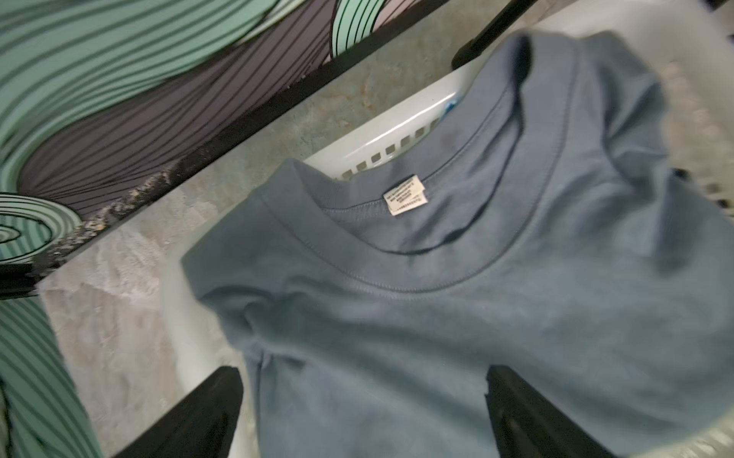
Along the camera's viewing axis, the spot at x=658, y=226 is 14.2 cm out.
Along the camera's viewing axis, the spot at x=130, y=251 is 27.8 cm out.
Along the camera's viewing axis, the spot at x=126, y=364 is 27.0 cm out.
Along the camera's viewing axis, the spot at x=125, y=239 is 28.0 cm out.
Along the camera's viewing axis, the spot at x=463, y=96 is 14.9 cm out.
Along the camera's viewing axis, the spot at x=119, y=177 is 27.5 cm out.
